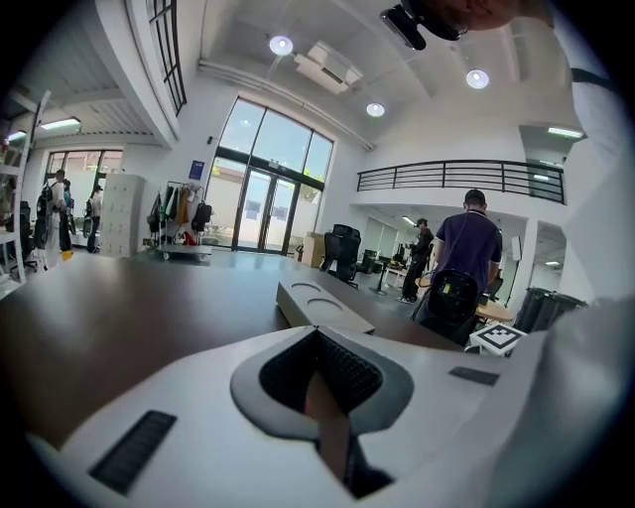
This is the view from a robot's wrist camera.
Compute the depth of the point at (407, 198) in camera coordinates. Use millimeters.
Around 4020 mm
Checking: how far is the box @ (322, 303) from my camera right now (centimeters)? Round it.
Around 34 cm
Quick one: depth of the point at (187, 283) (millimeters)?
Around 367 mm
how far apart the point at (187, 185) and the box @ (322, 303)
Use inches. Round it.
Around 166 in
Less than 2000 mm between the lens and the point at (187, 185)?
No
